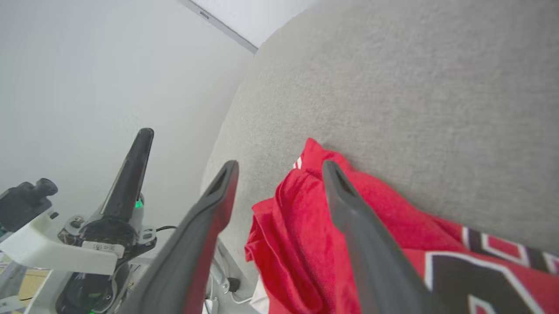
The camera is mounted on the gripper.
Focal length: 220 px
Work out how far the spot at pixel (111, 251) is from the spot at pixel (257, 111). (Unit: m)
around 0.289 m

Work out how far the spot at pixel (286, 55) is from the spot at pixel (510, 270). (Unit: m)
around 0.395 m

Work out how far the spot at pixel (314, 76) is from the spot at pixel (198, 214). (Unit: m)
around 0.259 m

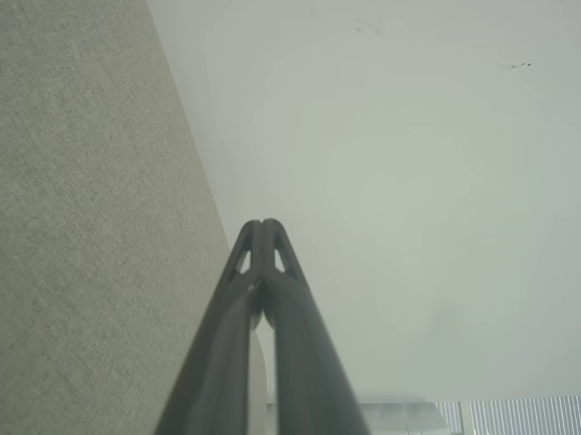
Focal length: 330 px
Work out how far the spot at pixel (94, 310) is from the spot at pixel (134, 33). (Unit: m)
around 0.240 m

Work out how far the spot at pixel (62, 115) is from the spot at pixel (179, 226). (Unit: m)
around 0.159 m

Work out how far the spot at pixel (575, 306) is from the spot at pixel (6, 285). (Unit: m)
around 1.173 m

